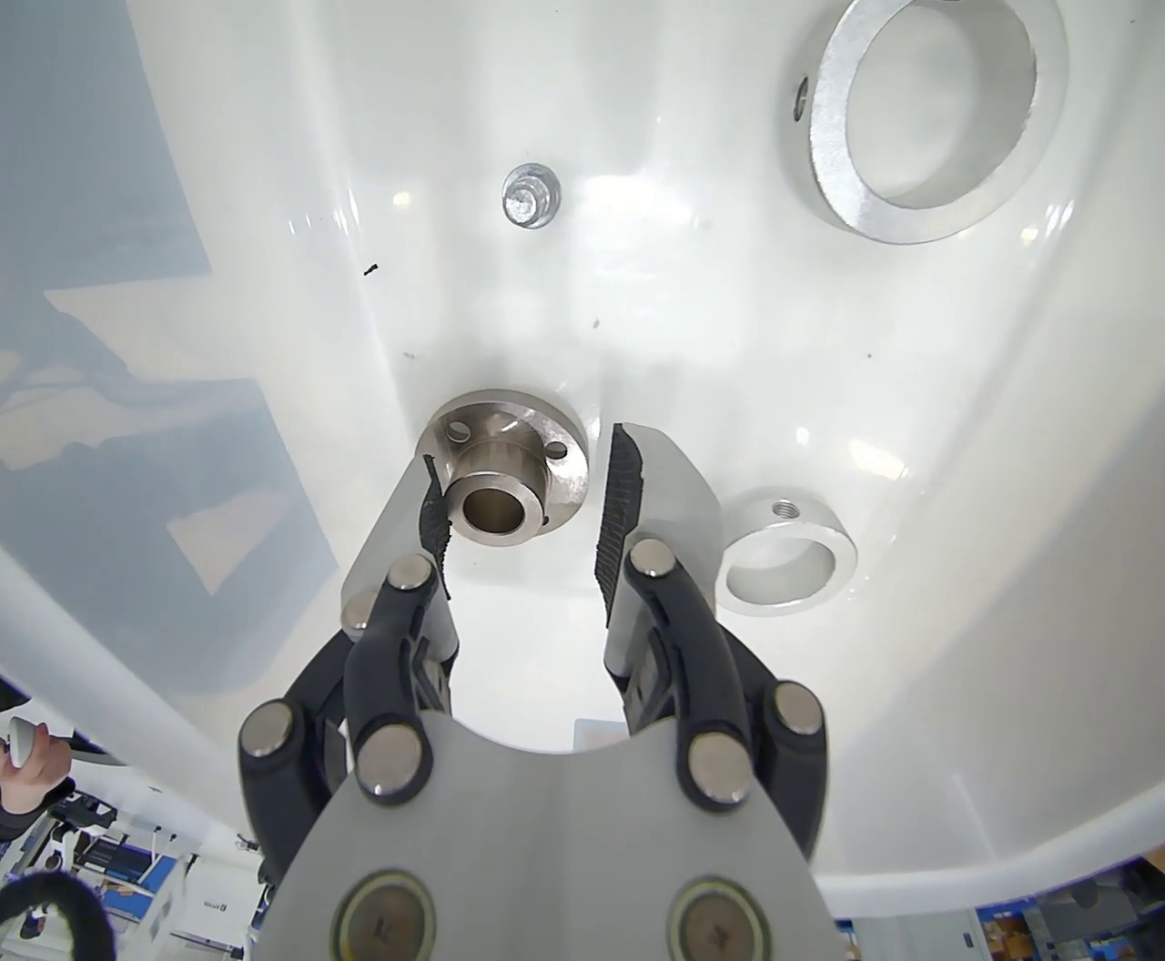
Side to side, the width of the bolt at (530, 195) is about 13 mm.
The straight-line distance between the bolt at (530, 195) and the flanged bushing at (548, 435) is 60 mm.
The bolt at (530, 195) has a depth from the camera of 96 mm.
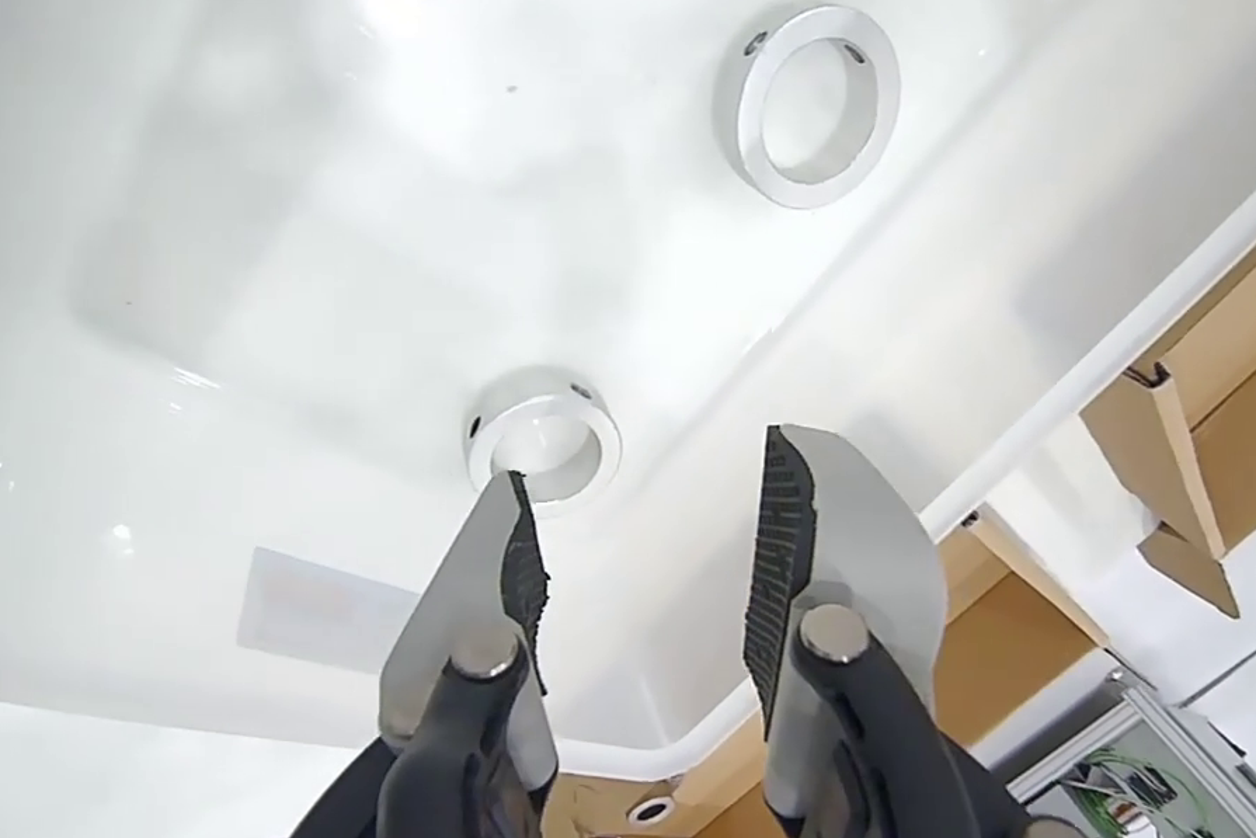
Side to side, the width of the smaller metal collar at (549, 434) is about 48 mm.
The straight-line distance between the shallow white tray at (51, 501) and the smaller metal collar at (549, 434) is 140 mm.
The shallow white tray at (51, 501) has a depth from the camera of 186 mm.
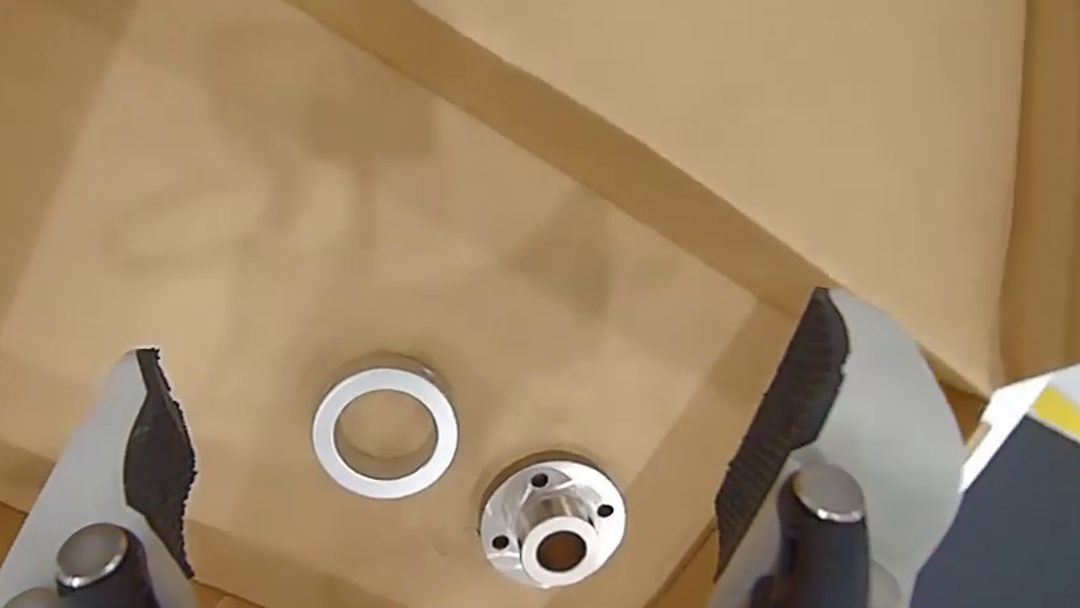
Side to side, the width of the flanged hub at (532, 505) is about 55 mm.
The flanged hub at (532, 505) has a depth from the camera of 238 mm.
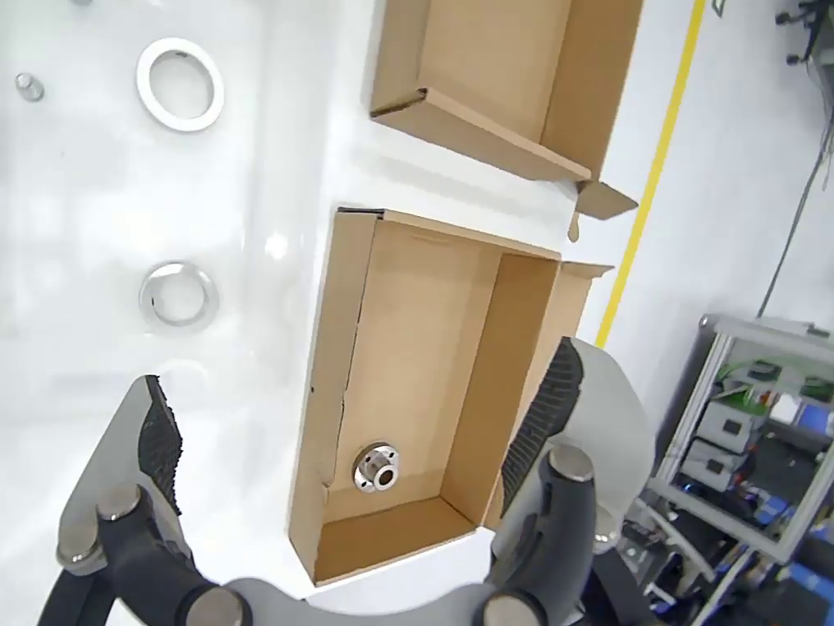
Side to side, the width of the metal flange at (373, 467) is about 48 mm.
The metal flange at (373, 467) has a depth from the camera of 406 mm.
